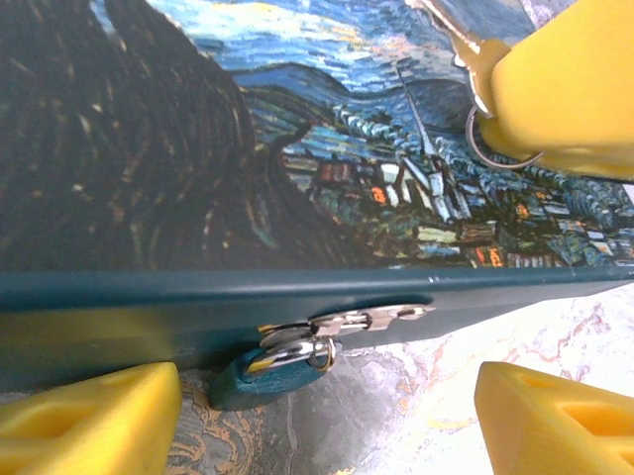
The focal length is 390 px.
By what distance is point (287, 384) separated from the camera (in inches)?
3.53

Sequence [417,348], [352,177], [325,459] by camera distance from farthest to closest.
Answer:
[417,348], [325,459], [352,177]

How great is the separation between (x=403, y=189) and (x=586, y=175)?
0.054 m

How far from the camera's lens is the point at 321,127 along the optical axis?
6.4 cm

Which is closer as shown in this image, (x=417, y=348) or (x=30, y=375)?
(x=30, y=375)

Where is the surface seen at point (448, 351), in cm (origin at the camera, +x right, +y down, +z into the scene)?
(5.2, 4.5, 15.1)

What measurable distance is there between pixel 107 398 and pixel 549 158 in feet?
0.324

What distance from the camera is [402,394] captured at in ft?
0.438

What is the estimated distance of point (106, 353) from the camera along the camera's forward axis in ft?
0.237

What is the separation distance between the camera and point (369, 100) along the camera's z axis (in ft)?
0.235

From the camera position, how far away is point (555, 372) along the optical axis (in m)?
0.175

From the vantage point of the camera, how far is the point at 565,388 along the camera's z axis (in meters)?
0.074

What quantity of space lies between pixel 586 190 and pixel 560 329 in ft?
0.409

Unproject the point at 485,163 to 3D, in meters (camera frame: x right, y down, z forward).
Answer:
(0.035, -0.015, 0.079)

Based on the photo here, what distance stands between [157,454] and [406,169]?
3.07 inches

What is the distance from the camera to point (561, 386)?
0.075m

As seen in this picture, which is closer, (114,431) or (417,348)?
(114,431)
